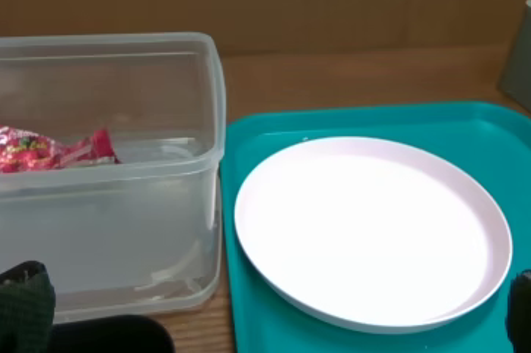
Is the plate at pixel (374, 236) more than 0.1 meters wide, edge to edge? Yes or no?
yes
